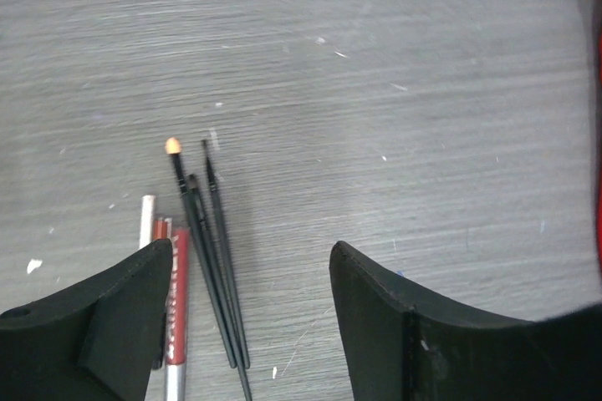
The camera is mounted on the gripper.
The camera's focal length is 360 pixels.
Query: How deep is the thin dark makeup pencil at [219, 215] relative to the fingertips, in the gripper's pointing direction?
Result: 7.5 cm.
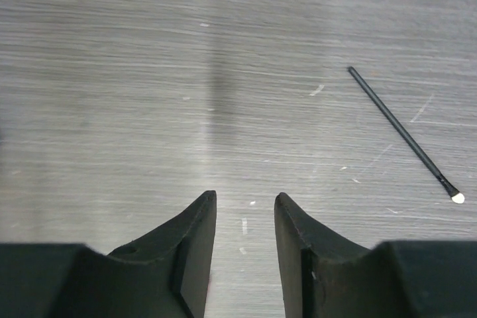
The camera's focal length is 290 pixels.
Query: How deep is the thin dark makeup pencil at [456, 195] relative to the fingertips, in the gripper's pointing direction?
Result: 6.3 cm.
